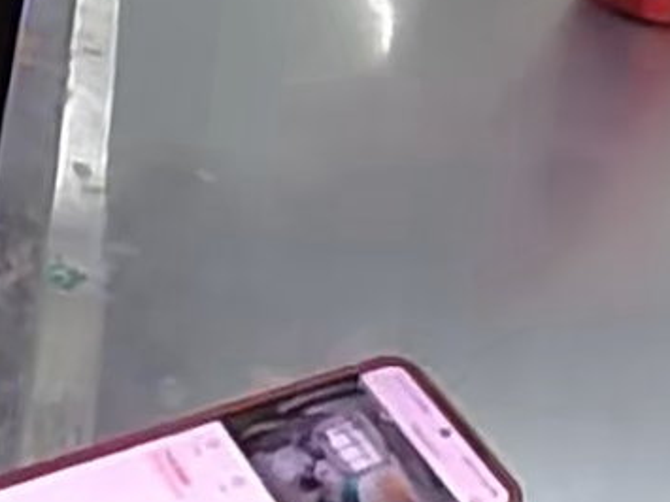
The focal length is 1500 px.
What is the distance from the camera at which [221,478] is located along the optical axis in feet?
1.535

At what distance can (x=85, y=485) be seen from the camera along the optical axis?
1.527ft

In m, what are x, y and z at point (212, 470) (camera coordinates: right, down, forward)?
(-0.038, 0.069, 0.469)

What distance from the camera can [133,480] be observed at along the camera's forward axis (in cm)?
46.9

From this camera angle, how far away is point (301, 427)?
490 mm

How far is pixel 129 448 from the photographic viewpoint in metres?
0.473

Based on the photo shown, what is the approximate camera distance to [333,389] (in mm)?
505

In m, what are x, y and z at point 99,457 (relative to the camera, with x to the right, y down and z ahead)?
(-0.073, 0.064, 0.470)

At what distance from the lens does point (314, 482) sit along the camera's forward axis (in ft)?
1.551

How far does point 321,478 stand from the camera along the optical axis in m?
0.474

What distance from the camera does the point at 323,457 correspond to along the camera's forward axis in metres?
0.480
